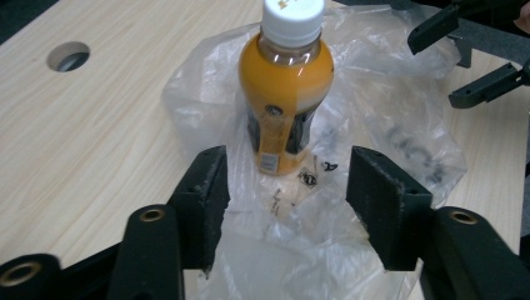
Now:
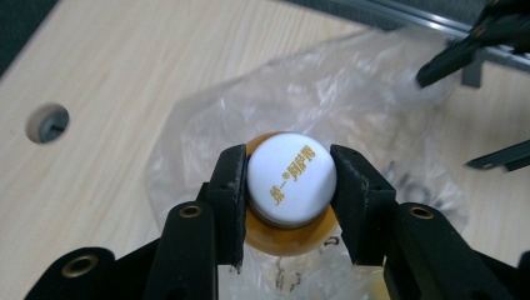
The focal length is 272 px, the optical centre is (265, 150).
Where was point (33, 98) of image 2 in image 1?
[60, 35]
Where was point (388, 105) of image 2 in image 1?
[391, 74]
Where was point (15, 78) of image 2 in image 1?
[48, 18]
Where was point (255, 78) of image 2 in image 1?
hidden
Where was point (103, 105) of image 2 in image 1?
[124, 48]
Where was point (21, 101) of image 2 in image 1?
[49, 37]
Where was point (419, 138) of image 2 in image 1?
[420, 103]
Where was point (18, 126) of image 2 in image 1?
[40, 55]
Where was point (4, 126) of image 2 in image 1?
[27, 54]
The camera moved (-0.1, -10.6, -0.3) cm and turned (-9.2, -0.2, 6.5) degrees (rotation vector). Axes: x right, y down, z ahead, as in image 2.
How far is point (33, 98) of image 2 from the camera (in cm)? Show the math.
Same point in image 1: (60, 35)
Lens distortion: small
Without the rotation = (60, 35) rotated by (9.2, 0.2, -6.5) degrees = (30, 7)
Parallax in y = 7 - 98 = -91 px
Pixels from centre = 7 - 150 = -143 px
Depth = (focal length · move down - pixels from centre · move ahead) / parallax = (272 · (-10.6) - (-143) · (-0.3)) / (-91) = (-2883.2 - 42.9) / (-91) = -2926.1 / (-91) = 32.2 cm
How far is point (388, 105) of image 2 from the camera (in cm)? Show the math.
Same point in image 1: (391, 74)
Lens distortion: small
Without the rotation = (391, 74) rotated by (9.2, 0.2, -6.5) degrees = (388, 9)
Parallax in y = 9 - 105 = -96 px
Pixels from centre = 9 - 150 = -141 px
Depth = (focal length · move down - pixels from centre · move ahead) / parallax = (272 · (-10.6) - (-141) · (-0.3)) / (-96) = (-2883.2 - 42.3) / (-96) = -2925.5 / (-96) = 30.5 cm
